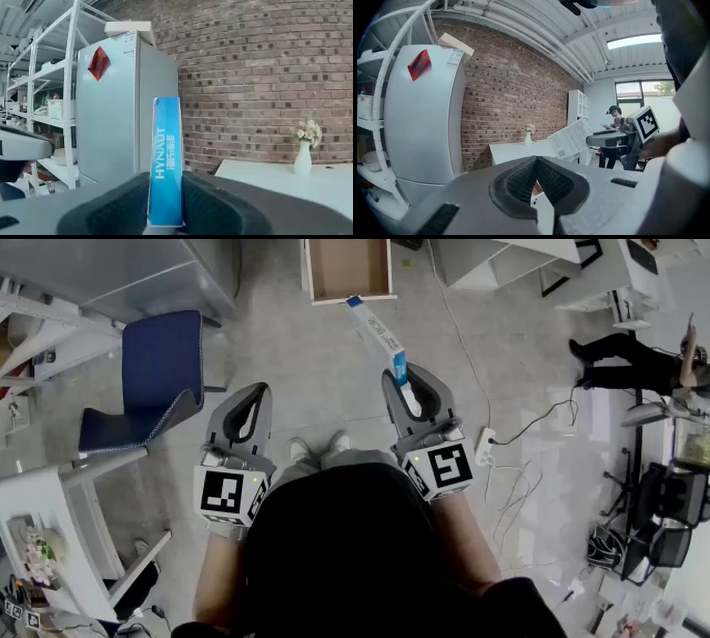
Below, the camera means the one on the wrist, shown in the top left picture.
<question>depth from camera for the box seen at column 165, row 158
Measure in cm. Digits only.</question>
<answer>11.0</answer>
<question>What does the box seen at column 165, row 158 measure across in cm? Digits only.</question>
<answer>2.2</answer>
